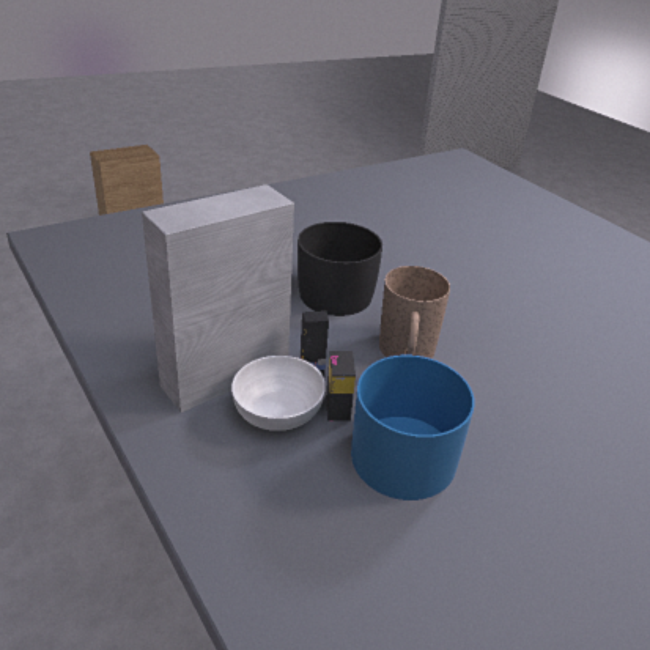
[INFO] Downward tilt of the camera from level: 37 degrees
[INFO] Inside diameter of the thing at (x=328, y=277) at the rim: 0.110 m
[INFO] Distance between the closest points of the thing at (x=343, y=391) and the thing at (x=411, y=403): 0.016 m
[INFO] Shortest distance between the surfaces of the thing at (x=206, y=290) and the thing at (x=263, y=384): 0.007 m
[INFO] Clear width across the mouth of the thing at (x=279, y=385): 0.094 m
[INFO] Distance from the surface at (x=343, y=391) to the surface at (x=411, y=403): 0.079 m
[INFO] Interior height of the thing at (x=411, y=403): 0.086 m
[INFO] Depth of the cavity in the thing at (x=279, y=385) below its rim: 0.035 m
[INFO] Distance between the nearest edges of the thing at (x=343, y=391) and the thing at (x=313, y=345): 0.025 m
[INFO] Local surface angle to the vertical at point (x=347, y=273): 1 degree
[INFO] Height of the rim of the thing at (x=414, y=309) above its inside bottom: 0.097 m
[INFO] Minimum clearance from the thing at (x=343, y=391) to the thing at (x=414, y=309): 0.070 m
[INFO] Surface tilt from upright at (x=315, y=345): 0 degrees
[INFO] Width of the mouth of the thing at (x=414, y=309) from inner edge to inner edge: 0.077 m
